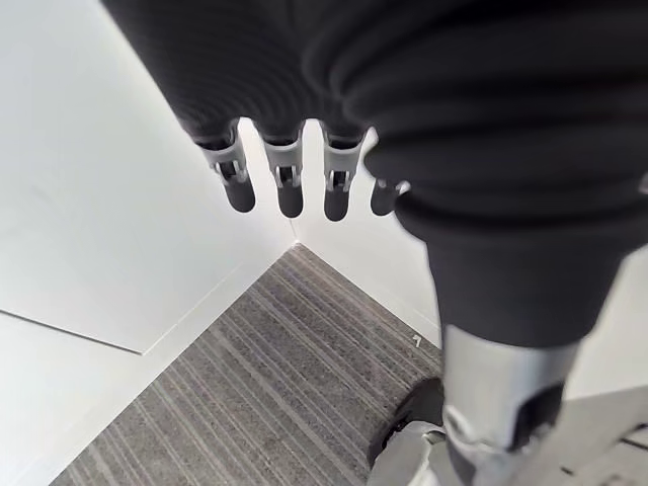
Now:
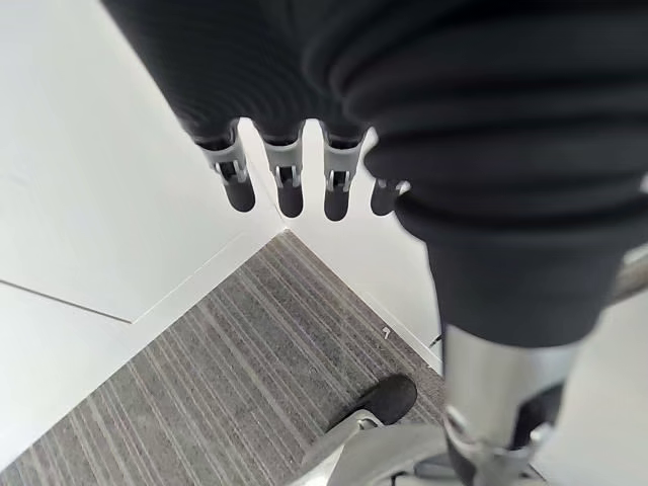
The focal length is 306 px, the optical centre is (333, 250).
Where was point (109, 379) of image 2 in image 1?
[114, 422]
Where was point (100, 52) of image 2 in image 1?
hidden
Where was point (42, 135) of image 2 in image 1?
[64, 142]
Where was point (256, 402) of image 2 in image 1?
[287, 429]
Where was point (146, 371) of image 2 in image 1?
[156, 408]
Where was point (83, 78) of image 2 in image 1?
[113, 80]
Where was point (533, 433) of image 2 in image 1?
on the gripper
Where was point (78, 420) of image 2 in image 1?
[80, 474]
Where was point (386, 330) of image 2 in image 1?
[416, 338]
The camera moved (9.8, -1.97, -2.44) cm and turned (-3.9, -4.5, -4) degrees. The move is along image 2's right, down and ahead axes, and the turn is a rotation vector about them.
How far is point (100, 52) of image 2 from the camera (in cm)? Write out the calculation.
Match in image 1: hidden, so can't triangulate
Depth by eye ≈ 35.6 cm
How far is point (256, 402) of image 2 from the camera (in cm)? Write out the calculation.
Match in image 1: (287, 429)
Lens distortion: small
Without the rotation = (287, 429) rotated by (3.9, 4.5, 4) degrees = (301, 398)
Disparity in x = 301 - 256 = 45 px
Pixels from centre = 301 - 333 = -32 px
Depth = (focal length × move right - pixels from centre × move ahead) / disparity = (306 × 9.8 - (-32) × (-2.44)) / 45 = (2998.8 - 78.08) / 45 = 2920.72 / 45 = 64.9 cm
